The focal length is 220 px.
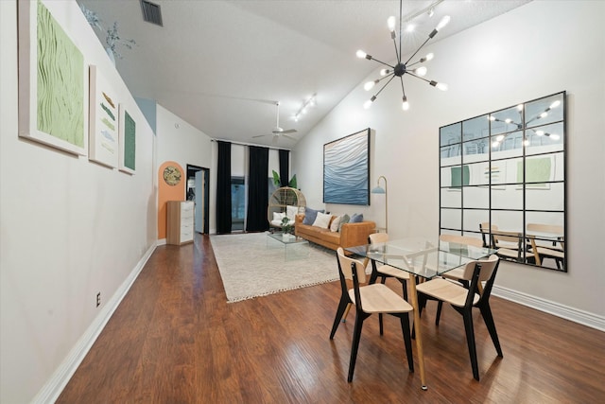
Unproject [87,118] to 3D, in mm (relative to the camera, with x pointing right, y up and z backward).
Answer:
(-1661, 643, -1696)

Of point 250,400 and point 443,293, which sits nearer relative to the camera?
point 250,400

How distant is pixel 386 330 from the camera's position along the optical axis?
2.02 metres

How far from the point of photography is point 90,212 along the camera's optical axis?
175 cm

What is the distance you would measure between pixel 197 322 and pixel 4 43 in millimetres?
2165

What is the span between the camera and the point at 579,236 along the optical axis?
217 cm

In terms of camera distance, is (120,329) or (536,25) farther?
(536,25)

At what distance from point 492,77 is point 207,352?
4294 millimetres

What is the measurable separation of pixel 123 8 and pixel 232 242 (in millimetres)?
4525

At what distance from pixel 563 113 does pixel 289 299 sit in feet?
11.5

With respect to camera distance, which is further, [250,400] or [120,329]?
[120,329]

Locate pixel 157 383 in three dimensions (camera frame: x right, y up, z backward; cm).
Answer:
(-92, -115, -139)

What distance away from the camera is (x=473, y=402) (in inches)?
50.7

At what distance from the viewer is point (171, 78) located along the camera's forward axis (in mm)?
4152

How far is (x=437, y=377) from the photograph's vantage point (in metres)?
1.47

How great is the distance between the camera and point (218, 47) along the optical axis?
356cm

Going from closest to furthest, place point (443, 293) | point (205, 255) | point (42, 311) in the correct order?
point (42, 311) → point (443, 293) → point (205, 255)

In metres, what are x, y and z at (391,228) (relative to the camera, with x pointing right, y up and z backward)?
(1.67, -0.50, -4.12)

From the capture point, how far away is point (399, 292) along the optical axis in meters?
2.77

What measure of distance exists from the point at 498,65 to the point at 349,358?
3684 millimetres

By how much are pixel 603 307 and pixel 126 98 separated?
549 centimetres

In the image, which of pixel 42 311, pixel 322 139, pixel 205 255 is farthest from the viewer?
pixel 322 139

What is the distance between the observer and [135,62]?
372 cm
